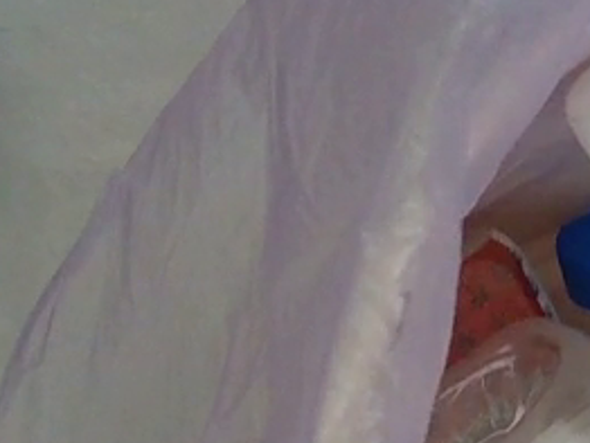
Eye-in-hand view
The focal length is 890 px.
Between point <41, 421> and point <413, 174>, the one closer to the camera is point <413, 174>.
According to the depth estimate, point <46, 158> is 15.3 in from the camera.
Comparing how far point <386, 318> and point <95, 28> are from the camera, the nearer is point <386, 318>.
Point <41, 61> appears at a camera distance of 15.9 in.
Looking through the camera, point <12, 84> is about 15.6 in away.
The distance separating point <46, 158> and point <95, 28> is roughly 2.8 in.
